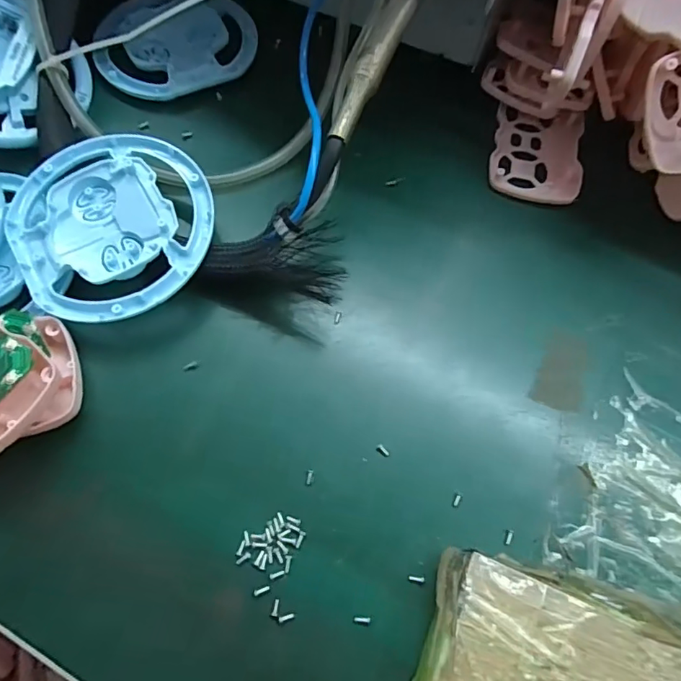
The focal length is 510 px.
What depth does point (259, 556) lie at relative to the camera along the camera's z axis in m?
0.224

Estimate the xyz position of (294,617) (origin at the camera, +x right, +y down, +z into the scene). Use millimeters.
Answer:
(-20, 116, 217)

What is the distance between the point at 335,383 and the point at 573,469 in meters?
0.123

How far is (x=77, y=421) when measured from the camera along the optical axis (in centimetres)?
24.1

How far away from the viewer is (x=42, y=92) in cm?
28.6

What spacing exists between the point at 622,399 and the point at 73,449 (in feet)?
0.895

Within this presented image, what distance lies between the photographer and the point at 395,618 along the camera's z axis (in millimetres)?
220

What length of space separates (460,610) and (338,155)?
0.671 ft

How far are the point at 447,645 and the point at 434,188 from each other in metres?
0.235

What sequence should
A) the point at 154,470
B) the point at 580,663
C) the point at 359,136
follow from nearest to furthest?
1. the point at 580,663
2. the point at 154,470
3. the point at 359,136

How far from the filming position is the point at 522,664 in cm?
19.8

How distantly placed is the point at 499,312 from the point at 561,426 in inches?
2.57

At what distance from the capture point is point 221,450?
23.8cm

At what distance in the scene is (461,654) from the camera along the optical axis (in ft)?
0.645

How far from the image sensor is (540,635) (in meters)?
0.201

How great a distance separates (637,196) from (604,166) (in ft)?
0.088

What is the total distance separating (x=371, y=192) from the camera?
11.58 inches

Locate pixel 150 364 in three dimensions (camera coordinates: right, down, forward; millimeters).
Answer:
(-96, 12, 254)

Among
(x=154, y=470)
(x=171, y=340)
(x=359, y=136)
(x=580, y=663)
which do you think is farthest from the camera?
(x=359, y=136)

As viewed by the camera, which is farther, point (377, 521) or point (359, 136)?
point (359, 136)

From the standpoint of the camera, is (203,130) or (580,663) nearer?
(580,663)

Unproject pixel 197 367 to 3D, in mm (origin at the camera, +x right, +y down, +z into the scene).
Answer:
(-73, 14, 256)

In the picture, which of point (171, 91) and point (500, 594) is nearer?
point (500, 594)
